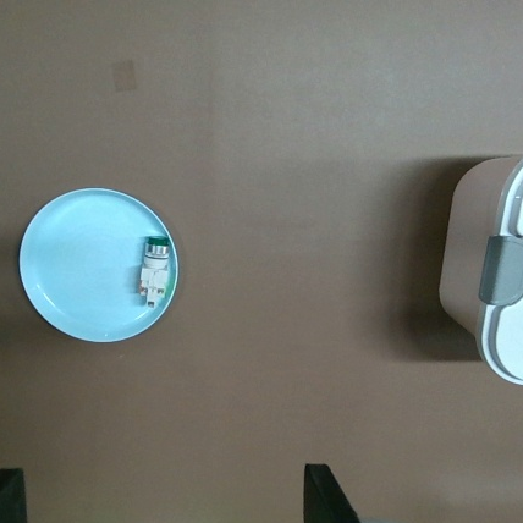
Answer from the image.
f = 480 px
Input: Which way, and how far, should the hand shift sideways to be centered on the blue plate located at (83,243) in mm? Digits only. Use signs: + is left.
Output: 125
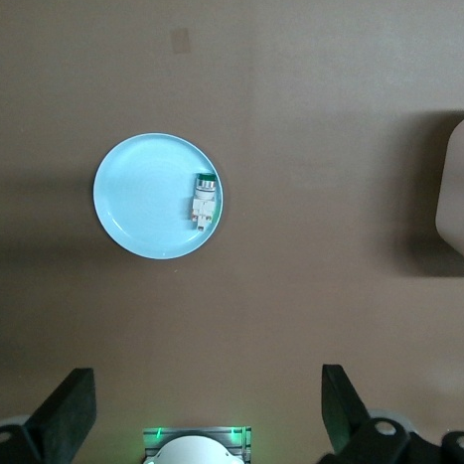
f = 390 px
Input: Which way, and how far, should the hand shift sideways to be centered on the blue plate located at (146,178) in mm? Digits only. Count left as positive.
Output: 118
